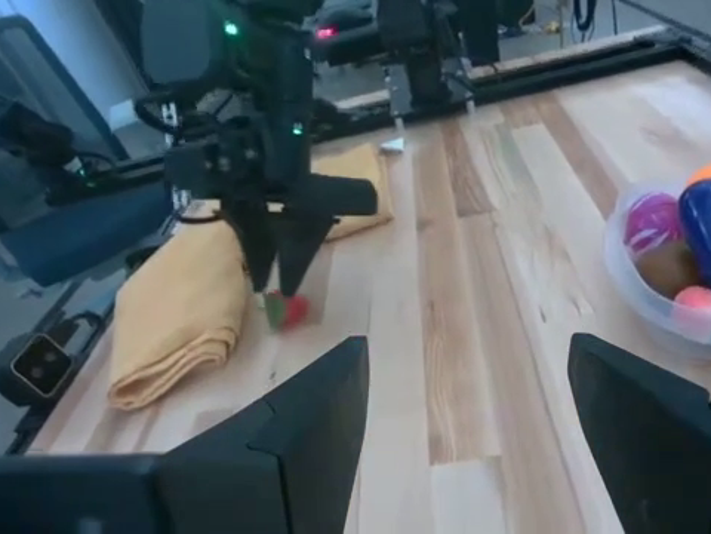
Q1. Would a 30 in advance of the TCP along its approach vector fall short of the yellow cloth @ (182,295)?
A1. No

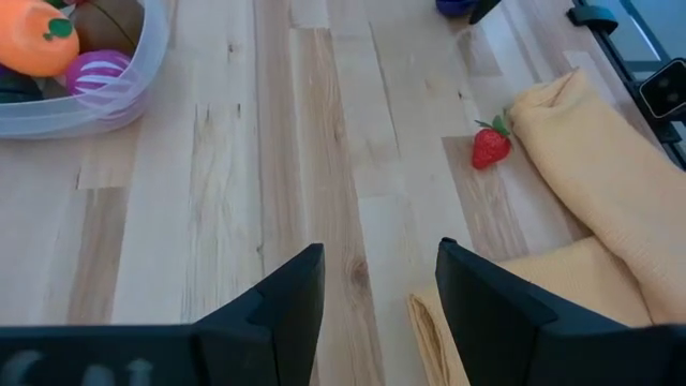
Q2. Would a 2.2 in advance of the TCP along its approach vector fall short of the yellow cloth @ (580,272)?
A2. Yes

